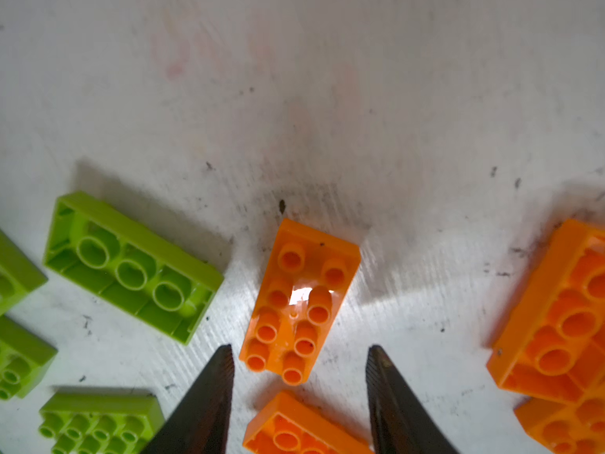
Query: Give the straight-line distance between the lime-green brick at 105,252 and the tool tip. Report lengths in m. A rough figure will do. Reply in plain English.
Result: Straight-line range from the fingertips to the lime-green brick at 105,252: 0.09 m.
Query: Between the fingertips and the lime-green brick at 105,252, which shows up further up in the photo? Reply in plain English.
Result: In the photo, the lime-green brick at 105,252 appears further up.
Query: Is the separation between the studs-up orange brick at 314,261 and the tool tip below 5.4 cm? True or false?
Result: True.
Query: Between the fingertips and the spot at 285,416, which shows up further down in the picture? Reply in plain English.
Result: In the picture, the spot at 285,416 appears further down.
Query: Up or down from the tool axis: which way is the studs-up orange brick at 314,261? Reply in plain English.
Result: For pointing at the studs-up orange brick at 314,261, the required vertical shift in the gripper's frame is up.
